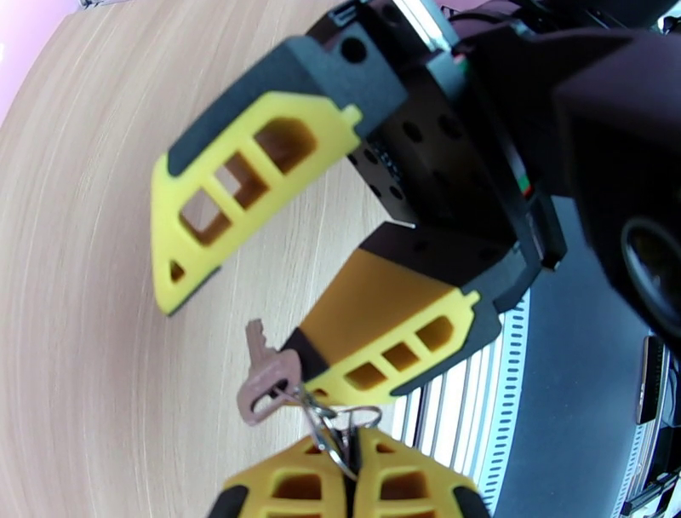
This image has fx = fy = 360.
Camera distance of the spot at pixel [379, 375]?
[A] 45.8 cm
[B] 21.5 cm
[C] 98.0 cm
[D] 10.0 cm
D
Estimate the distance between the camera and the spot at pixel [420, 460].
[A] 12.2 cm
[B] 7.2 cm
B
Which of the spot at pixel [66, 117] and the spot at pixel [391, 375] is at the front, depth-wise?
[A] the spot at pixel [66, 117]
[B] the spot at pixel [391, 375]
B
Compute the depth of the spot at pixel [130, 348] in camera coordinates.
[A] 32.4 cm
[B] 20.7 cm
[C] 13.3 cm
A
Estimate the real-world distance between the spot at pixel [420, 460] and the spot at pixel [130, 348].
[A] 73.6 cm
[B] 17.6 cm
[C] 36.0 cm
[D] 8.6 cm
C
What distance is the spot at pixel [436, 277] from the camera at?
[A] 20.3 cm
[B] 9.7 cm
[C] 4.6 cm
B
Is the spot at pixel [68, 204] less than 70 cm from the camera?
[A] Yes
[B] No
A
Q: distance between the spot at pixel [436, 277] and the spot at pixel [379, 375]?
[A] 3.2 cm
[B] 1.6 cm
A
